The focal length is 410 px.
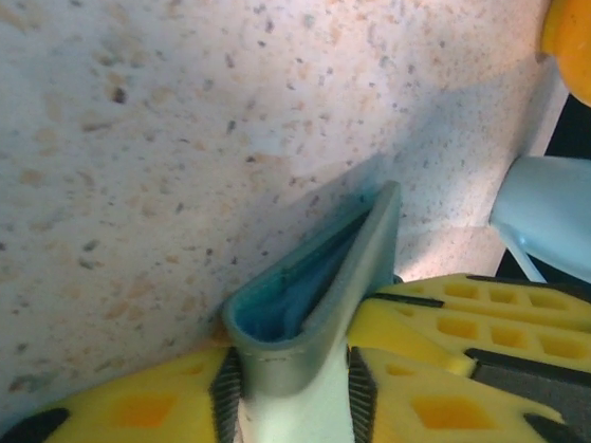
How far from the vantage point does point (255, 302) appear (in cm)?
9.4

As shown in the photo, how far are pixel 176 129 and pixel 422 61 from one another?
0.090 m

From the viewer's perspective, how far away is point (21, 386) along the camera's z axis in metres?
0.060

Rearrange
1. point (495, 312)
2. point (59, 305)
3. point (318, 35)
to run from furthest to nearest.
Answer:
point (495, 312)
point (318, 35)
point (59, 305)

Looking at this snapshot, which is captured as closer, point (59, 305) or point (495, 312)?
point (59, 305)

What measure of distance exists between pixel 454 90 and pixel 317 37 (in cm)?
9.1

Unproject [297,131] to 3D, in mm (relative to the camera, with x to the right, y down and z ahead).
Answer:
(0, -19, 89)

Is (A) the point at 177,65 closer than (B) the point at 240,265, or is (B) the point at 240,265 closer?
(A) the point at 177,65

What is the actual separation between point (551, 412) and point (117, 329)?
0.071 meters

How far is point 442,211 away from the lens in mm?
202

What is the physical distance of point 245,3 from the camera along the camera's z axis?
0.066 meters

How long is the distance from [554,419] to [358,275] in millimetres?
52

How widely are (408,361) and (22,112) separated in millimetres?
75

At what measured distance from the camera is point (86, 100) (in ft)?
0.170

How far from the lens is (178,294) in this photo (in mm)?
79

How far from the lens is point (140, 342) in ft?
0.247

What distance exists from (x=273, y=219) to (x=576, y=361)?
7.4 centimetres

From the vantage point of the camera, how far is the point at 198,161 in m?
0.071

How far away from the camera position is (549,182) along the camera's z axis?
281mm

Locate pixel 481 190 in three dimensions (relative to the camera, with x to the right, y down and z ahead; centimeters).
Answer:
(11.4, -1.9, 25.3)

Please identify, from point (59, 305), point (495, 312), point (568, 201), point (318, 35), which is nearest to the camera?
point (59, 305)

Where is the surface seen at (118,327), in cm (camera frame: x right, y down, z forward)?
(-3.0, 1.8, 7.0)

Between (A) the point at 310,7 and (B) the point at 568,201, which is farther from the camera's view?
(B) the point at 568,201
